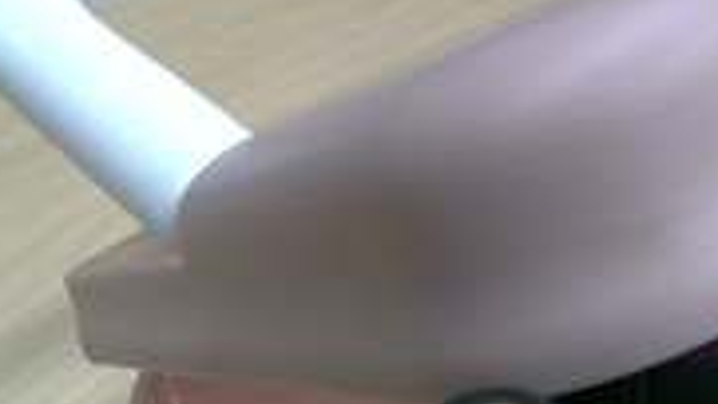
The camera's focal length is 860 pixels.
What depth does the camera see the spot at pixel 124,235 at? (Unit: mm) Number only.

386

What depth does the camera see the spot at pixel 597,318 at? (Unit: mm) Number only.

77

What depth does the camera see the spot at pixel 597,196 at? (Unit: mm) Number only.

74

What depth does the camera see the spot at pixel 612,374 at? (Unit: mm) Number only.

79

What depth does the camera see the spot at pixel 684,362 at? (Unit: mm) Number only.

79

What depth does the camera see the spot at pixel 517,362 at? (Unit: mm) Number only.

81

